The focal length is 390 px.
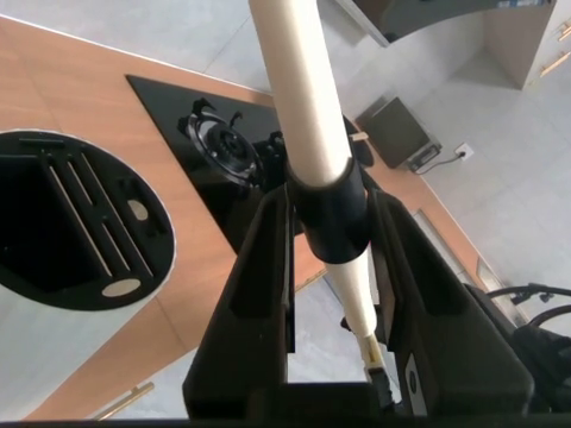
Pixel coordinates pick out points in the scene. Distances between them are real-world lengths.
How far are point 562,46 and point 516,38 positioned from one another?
1.370 ft

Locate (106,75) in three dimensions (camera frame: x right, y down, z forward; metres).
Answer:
(-0.309, -0.239, 0.681)

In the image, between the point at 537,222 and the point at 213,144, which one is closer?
the point at 213,144

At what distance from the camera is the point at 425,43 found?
1.468 m

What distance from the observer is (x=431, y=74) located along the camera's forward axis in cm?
174.8

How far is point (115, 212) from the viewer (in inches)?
10.16

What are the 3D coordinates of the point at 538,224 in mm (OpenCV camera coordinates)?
(1184, 47, 1746)

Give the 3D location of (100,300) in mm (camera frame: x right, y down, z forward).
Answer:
(-101, 47, 213)

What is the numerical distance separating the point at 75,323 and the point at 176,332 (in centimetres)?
27.9

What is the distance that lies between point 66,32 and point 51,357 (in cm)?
62.9

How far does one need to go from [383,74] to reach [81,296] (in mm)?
1531

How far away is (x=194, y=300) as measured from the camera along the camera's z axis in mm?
526

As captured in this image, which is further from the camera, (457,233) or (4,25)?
(457,233)

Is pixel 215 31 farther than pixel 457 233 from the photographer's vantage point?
No

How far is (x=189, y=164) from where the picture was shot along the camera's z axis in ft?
2.310

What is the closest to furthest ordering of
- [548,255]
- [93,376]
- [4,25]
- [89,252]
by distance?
[89,252]
[93,376]
[4,25]
[548,255]

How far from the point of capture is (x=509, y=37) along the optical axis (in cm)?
139.7

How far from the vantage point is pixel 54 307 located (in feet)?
0.633

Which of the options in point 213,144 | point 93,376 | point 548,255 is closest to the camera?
point 93,376

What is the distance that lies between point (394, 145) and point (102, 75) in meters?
1.279

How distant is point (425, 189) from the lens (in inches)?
73.93

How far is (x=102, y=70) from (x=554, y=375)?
74.8 centimetres

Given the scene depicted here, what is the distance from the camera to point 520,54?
142.2cm
